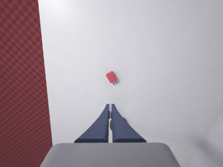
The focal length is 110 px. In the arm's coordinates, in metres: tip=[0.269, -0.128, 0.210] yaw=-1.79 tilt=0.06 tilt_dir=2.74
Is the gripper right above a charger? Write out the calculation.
Charger: at (111, 77)
Spot straight below the gripper: (111, 66)
Error right in the picture ≈ 0.002 m
Error up in the picture ≈ -0.041 m
Picture right, in the arm's axes = (cos(yaw), sin(yaw)) = (cos(-1.79), sin(-1.79)) = (-0.217, -0.976)
Picture up, in the arm's axes = (-sin(yaw), cos(yaw)) = (0.976, -0.217)
Move = error right * picture right + error up * picture up = 0.002 * (-0.217, -0.976) + (-0.041) * (0.976, -0.217) = (-0.040, 0.007) m
Goal = tip + move = (0.269, -0.128) + (-0.040, 0.007) = (0.229, -0.121) m
Distance to move = sqrt((-0.040)^2 + 0.007^2) = 0.041 m
Lined up (within 0.02 m)? 0.041 >= 0.02, so no
